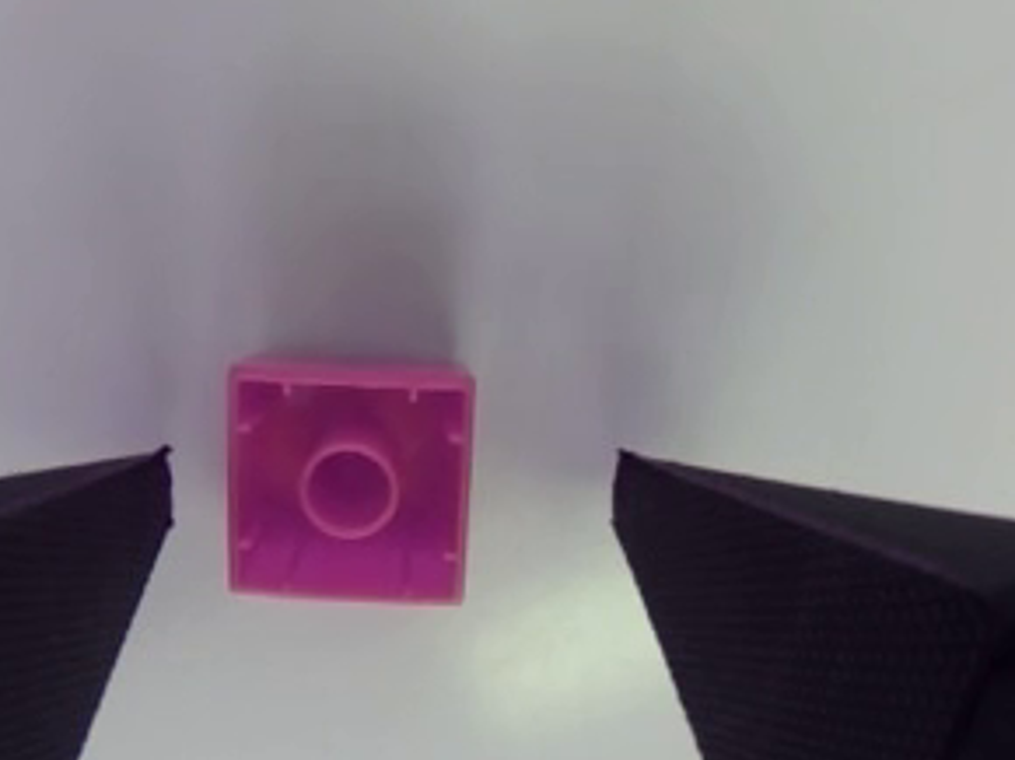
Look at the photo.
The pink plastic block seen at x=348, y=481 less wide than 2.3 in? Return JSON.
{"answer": true}
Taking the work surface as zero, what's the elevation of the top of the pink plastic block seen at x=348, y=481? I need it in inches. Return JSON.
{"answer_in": 0.8}
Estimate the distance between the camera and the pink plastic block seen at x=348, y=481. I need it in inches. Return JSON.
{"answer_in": 4.1}
